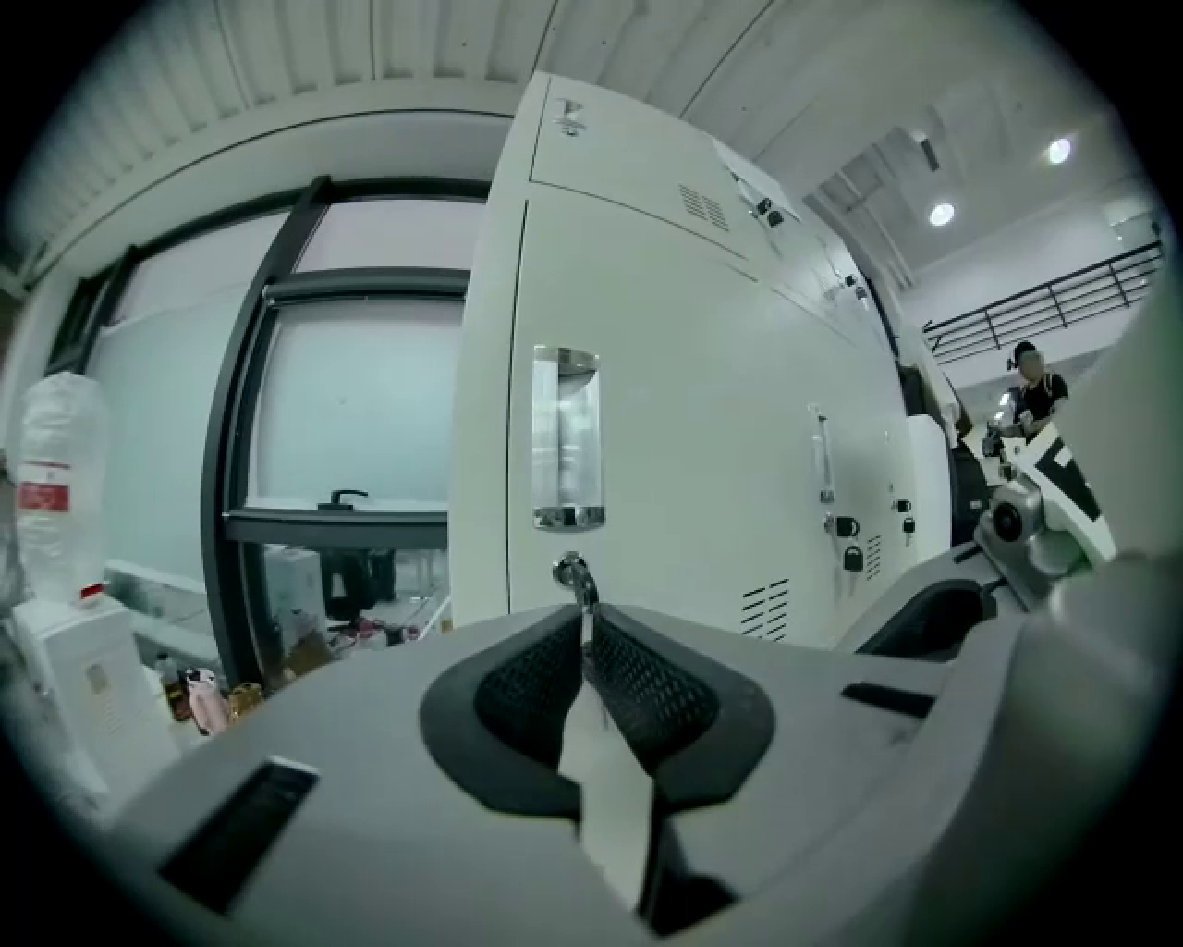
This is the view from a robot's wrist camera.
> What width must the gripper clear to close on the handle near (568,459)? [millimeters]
40 millimeters
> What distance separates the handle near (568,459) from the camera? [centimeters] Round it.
16 centimeters
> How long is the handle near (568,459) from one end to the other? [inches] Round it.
4 inches
